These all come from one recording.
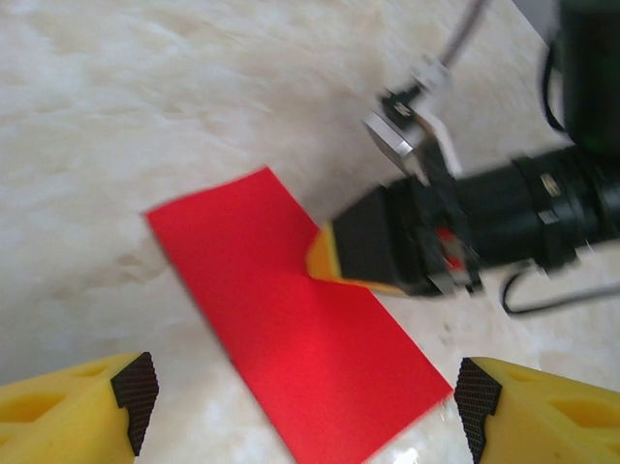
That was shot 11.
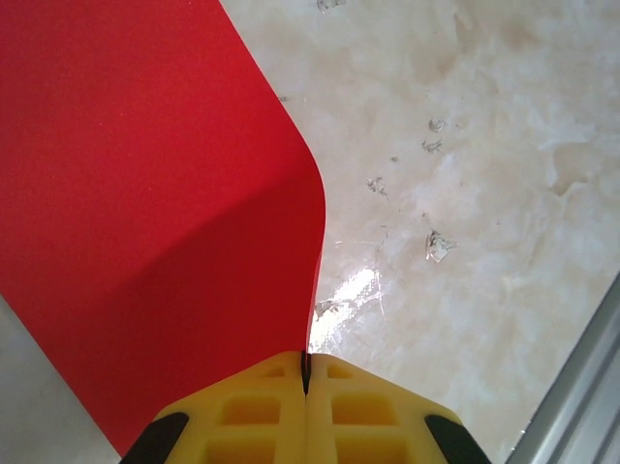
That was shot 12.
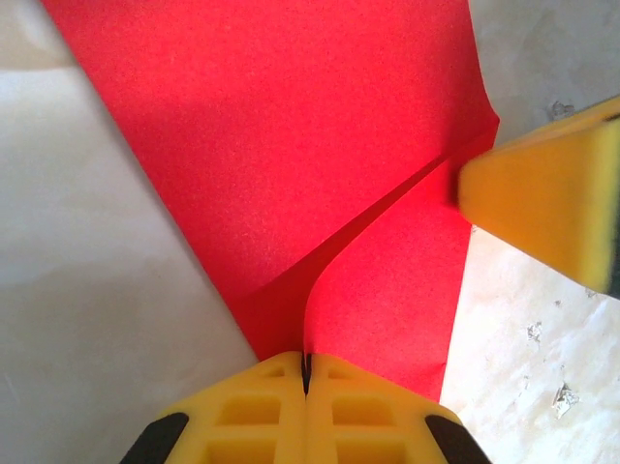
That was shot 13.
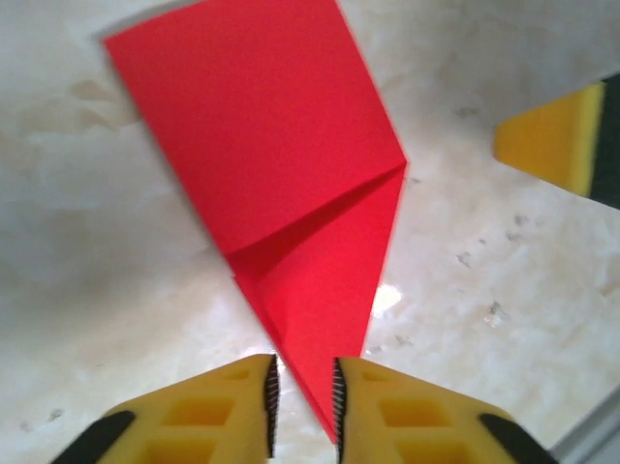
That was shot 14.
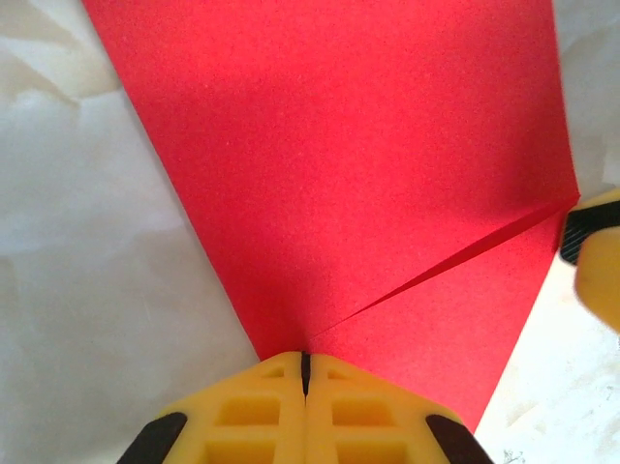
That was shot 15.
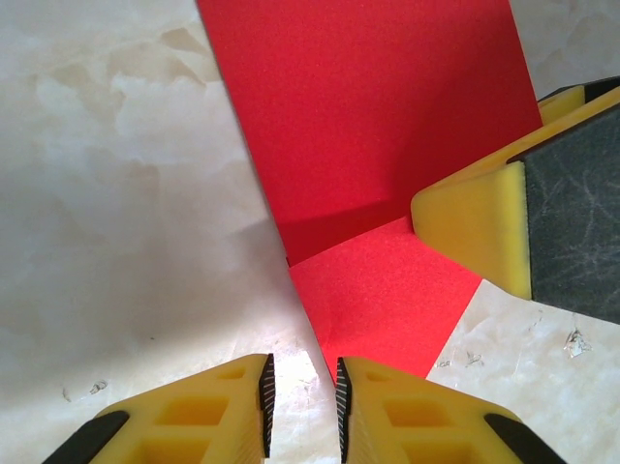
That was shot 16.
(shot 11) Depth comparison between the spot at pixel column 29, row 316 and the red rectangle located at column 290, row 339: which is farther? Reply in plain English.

The red rectangle located at column 290, row 339 is further.

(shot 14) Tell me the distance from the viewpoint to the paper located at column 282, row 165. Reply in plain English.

It's about 16.4 cm away.

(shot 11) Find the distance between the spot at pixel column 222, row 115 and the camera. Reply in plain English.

Around 28.3 cm.

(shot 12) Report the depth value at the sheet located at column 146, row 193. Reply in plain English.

Its depth is about 11.7 cm.

